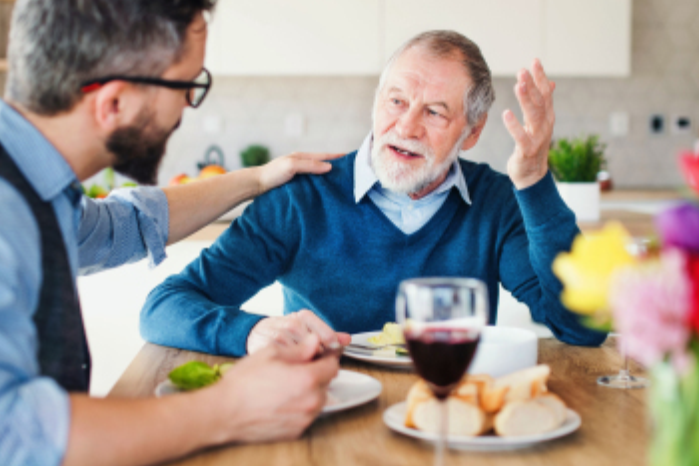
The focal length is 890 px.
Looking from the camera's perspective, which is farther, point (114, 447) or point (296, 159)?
point (296, 159)

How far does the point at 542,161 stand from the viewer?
1.52 meters

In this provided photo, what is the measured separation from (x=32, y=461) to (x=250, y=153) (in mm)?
4166

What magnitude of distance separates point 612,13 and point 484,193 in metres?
3.33

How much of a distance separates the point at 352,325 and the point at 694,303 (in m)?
1.32

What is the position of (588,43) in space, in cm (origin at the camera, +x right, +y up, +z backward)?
(130, 103, -486)

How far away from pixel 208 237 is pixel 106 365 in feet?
1.82

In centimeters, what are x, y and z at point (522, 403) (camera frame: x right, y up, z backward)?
(19, -18, -95)

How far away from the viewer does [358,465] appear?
34.9 inches

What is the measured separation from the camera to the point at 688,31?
17.4ft

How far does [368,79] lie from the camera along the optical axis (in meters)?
5.16

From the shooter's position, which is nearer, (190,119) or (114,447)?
(114,447)

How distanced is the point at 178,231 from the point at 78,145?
1.77 ft

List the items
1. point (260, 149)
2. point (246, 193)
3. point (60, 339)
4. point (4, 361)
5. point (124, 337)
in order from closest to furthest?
point (4, 361) < point (60, 339) < point (246, 193) < point (124, 337) < point (260, 149)

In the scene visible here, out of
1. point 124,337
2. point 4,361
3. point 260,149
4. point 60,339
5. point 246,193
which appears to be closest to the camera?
point 4,361

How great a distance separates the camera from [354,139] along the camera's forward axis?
519 centimetres

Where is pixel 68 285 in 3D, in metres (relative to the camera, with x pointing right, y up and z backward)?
(-0.32, -0.06, -1.01)

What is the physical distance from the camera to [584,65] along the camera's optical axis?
4.89 meters

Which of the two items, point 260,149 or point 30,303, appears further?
point 260,149

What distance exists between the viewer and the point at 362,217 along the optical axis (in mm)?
1855

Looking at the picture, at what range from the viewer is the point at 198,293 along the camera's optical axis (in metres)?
1.62

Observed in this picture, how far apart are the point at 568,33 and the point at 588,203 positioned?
6.80ft

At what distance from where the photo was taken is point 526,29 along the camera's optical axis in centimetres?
482
